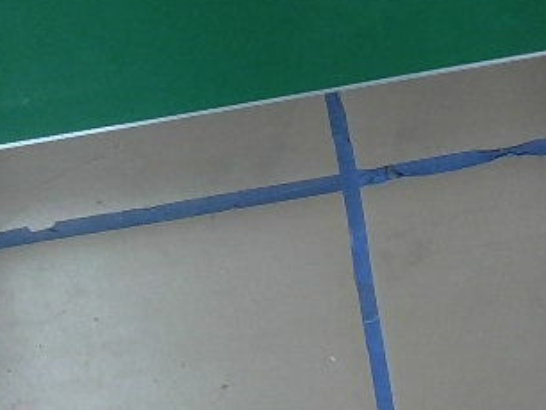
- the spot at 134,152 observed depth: 48.7 cm
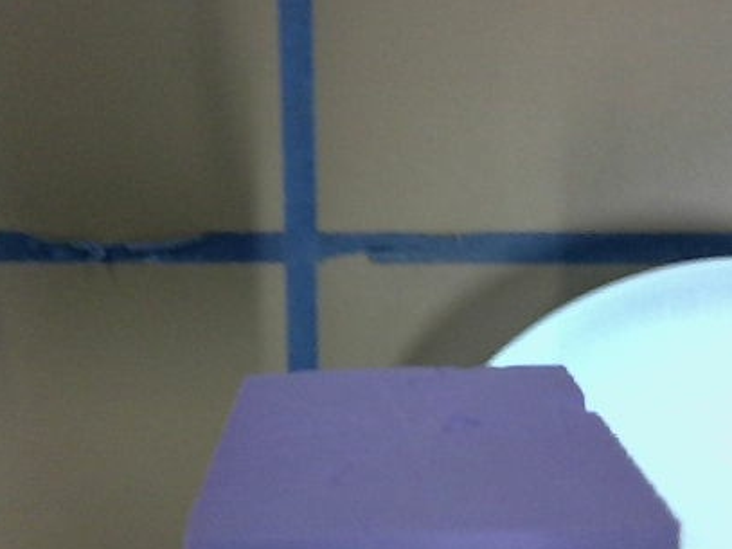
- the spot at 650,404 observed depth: 26.3 cm
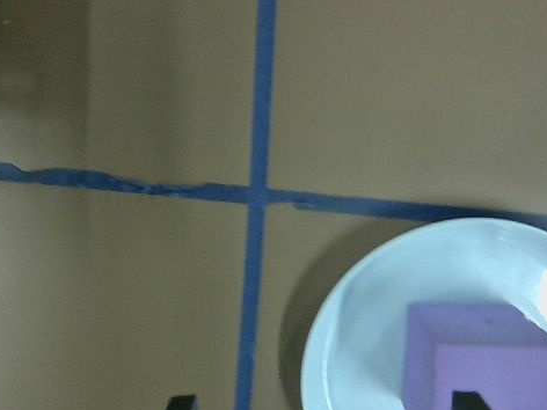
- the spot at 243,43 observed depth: 28.8 cm
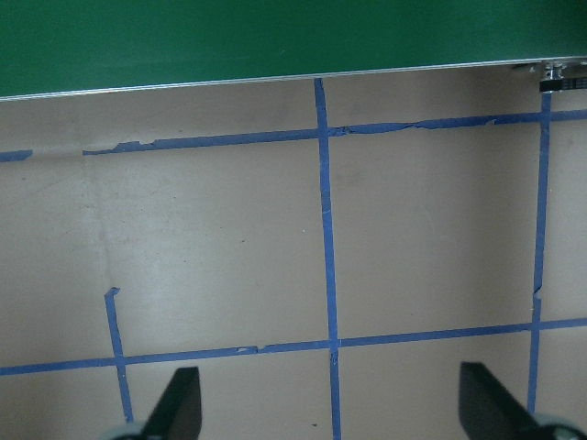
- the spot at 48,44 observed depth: 35.6 cm
